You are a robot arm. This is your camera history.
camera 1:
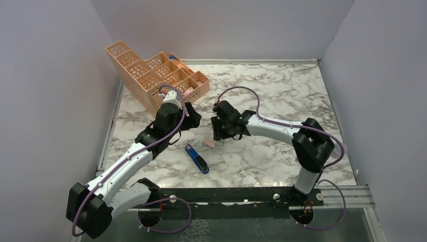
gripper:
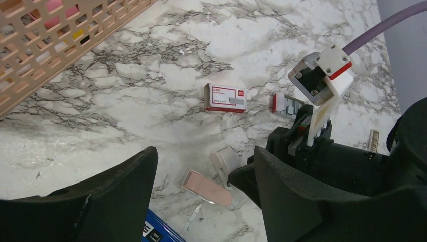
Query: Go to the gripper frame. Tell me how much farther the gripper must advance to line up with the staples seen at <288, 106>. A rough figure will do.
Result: 20 centimeters
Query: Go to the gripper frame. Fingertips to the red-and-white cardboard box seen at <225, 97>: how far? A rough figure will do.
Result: 20 centimeters
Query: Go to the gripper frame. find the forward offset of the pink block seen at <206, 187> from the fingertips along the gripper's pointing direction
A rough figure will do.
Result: 4 centimeters
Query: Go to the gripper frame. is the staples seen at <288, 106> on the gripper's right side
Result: yep
